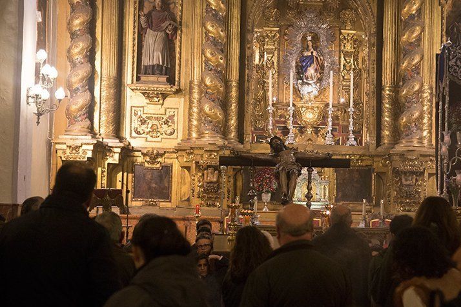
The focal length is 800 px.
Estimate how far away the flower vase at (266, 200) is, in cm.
1626.6
